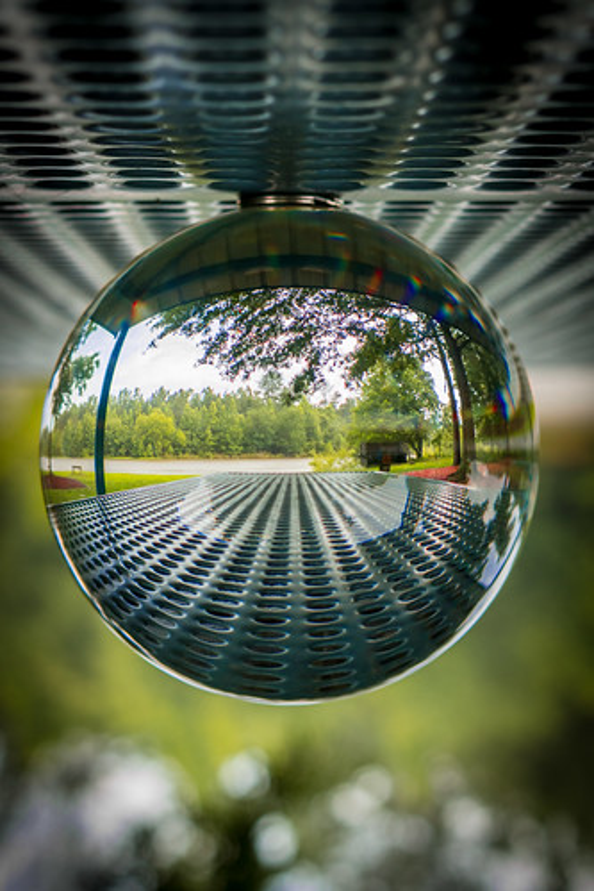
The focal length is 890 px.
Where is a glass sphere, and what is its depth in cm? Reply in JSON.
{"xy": [288, 456], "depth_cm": 14.2}
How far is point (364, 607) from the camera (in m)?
0.14
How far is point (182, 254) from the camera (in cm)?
14.6
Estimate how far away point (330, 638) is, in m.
0.14
